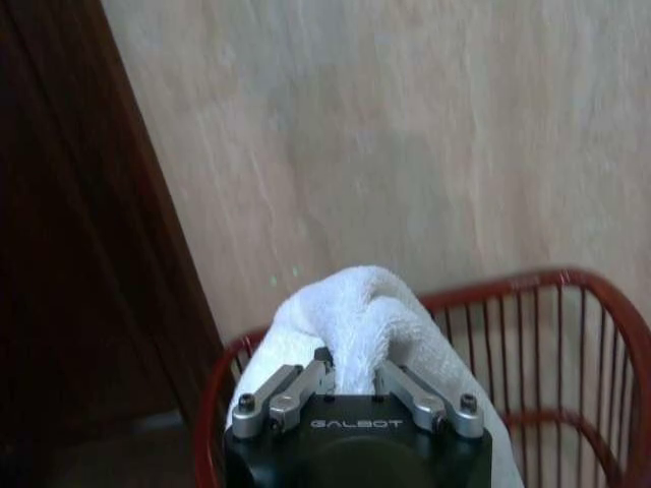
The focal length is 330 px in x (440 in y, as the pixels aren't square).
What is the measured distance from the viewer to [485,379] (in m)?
0.360

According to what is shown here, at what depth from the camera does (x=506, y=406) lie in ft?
1.216
